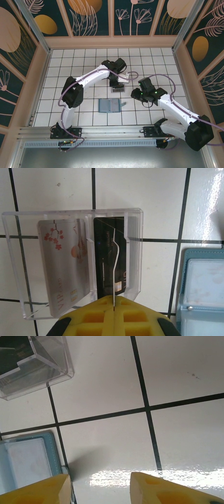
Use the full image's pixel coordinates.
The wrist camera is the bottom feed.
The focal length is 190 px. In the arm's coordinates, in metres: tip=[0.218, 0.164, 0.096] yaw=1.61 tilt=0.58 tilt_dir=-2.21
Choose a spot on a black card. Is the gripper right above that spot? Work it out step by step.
Black card: pixel (13, 343)
Spot straight below the gripper: (143, 441)
Offset right in the image ≈ -0.106 m
Offset up in the image ≈ 0.088 m
Image right, in the arm's axes = (cos(yaw), sin(yaw)) = (cos(1.61), sin(1.61)) = (-0.039, 0.999)
Image up, in the arm's axes = (-sin(yaw), cos(yaw)) = (-0.999, -0.039)
Move = offset right × image right + offset up × image up = -0.106 × (-0.039, 0.999) + 0.088 × (-0.999, -0.039) = (-0.084, -0.109) m
New position = tip + move = (0.218, 0.164) + (-0.084, -0.109) = (0.134, 0.055) m
Length of the move = √((-0.084)² + (-0.109)²) = 0.138 m
Lined up (within 0.02 m)? 0.138 ≥ 0.02, so no
